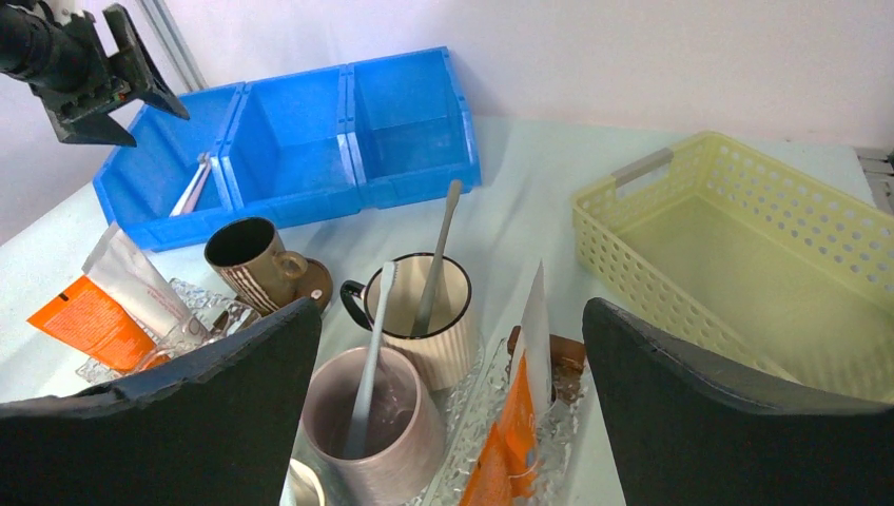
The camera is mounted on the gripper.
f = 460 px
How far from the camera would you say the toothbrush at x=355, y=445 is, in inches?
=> 13.6 in.
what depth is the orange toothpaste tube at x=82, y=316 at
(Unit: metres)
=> 0.312 m.
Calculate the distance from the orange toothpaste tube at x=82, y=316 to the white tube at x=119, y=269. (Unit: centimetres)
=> 3.9 cm.
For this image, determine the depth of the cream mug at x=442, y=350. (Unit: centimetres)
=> 35.6 cm.
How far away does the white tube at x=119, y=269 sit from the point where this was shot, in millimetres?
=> 327 mm.
